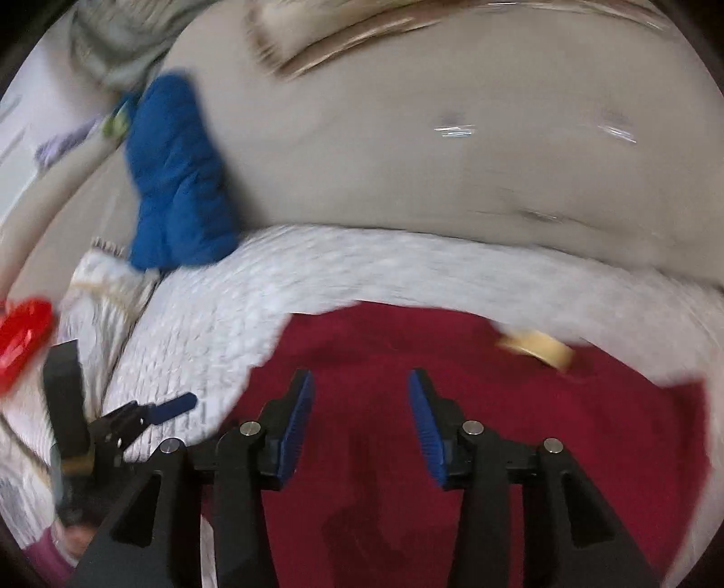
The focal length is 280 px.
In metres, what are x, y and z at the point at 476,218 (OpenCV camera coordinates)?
(0.123, -0.092, 0.273)

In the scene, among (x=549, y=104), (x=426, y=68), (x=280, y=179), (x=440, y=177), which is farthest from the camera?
(x=280, y=179)

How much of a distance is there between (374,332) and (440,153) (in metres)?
0.19

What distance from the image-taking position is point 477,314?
0.21 m

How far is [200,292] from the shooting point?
453mm

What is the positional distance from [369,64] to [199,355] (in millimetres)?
417

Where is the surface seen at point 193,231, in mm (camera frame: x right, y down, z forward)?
(-325, -140, 456)

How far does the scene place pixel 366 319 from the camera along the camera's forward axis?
24.1 cm

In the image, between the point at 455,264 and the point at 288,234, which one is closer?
the point at 455,264

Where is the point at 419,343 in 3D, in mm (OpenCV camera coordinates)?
(43, 29, 209)

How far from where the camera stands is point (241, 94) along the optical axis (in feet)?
1.03

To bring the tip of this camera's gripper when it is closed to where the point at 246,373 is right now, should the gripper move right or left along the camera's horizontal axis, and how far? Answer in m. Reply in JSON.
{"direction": "left", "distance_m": 0.132}

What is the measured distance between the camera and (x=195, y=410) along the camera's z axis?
0.28 metres

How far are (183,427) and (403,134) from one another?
42.6 centimetres

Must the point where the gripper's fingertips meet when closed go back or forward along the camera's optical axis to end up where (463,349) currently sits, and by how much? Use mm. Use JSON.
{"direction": "forward", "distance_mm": 64}

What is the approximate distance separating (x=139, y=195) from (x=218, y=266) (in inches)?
17.32

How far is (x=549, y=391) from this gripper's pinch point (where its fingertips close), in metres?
0.12

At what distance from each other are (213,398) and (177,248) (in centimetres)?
40.0

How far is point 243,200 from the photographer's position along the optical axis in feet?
1.70

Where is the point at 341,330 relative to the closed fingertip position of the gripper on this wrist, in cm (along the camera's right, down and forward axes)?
(-1.9, -1.4, 10.7)

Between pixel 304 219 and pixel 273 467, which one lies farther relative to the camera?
pixel 304 219

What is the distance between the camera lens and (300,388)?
0.10 m

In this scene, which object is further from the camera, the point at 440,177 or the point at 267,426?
the point at 440,177

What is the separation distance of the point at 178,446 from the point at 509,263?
0.962 feet

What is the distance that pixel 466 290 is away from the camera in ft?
0.82

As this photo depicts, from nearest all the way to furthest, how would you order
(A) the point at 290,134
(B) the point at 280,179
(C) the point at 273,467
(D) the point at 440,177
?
(C) the point at 273,467, (D) the point at 440,177, (A) the point at 290,134, (B) the point at 280,179

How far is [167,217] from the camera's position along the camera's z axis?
517 millimetres
